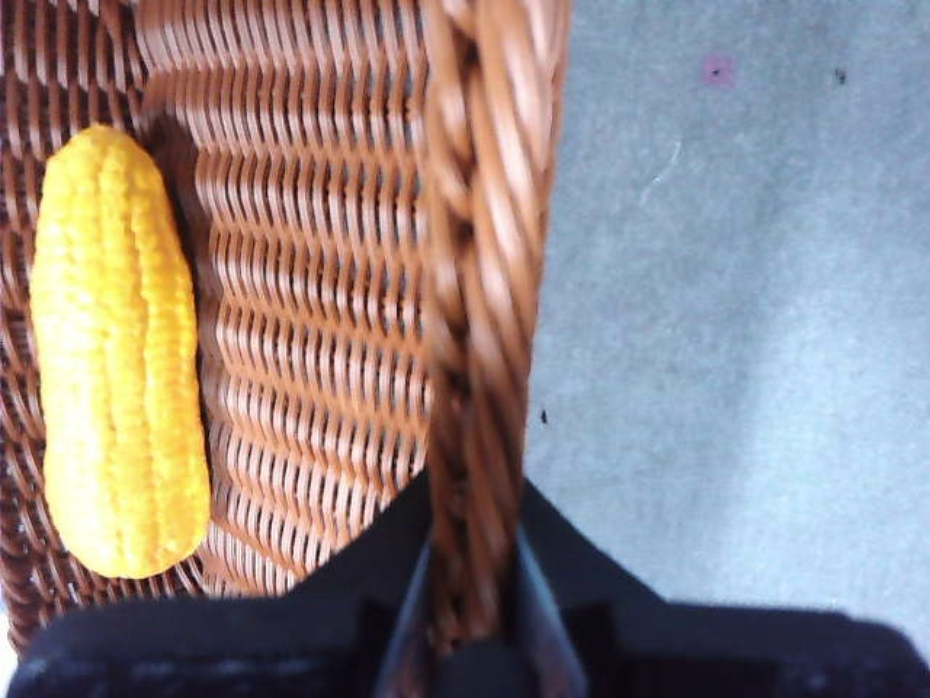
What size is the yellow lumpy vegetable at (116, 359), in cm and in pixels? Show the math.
Real size: about 12.9 cm
Opposite edges: (98, 125), (134, 577)
Size in pixels = sqrt((134 - 98)^2 + (577 - 125)^2) = 453 px
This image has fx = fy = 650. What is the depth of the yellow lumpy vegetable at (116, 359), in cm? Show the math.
Depth = focal length * real size / size in pixels = 650 * 12.9 / 453 = 18.5 cm
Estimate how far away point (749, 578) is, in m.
0.246
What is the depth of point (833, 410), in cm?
22.9
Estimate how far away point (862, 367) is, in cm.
22.4
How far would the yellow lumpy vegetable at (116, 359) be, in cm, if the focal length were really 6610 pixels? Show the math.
Depth = focal length * real size / size in pixels = 6610 * 12.9 / 453 = 188.2 cm
